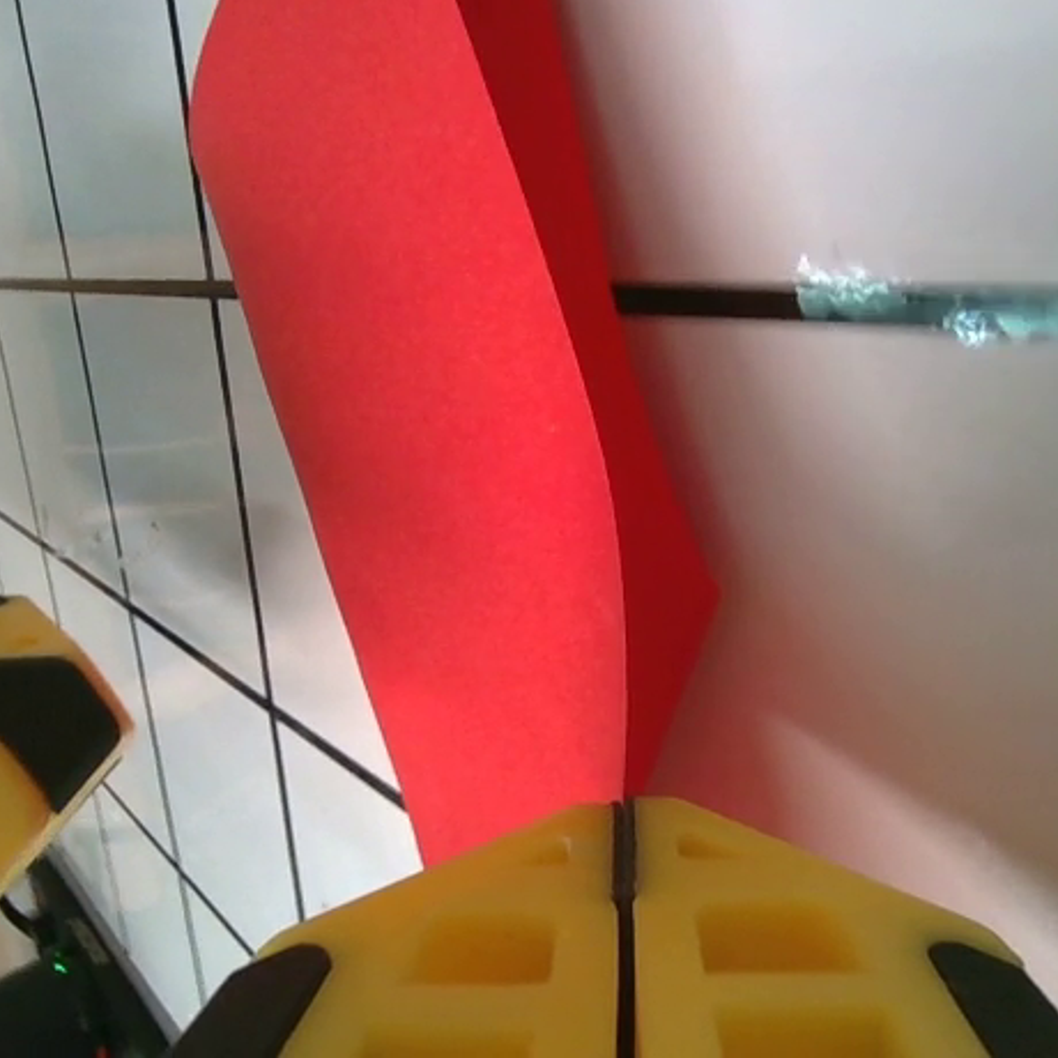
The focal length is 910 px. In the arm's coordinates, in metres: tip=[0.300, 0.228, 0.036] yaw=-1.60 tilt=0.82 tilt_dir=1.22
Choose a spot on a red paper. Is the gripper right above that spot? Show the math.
Red paper: pixel (389, 159)
Where the gripper would land: (774, 762)
Error right in the image ≈ -0.050 m
Error up in the image ≈ 0.074 m
Image right, in the arm's axes = (cos(yaw), sin(yaw)) = (cos(-1.60), sin(-1.60)) = (-0.029, -1.000)
Image up, in the arm's axes = (-sin(yaw), cos(yaw)) = (1.000, -0.029)
Move = error right × image right + error up × image up = -0.050 × (-0.029, -1.000) + 0.074 × (1.000, -0.029) = (0.075, 0.048) m
New position = tip + move = (0.300, 0.228) + (0.075, 0.048) = (0.375, 0.276) m
Length of the move = √(0.075² + 0.048²) = 0.089 m
Lined up (within 0.02 m)? 0.089 ≥ 0.02, so no
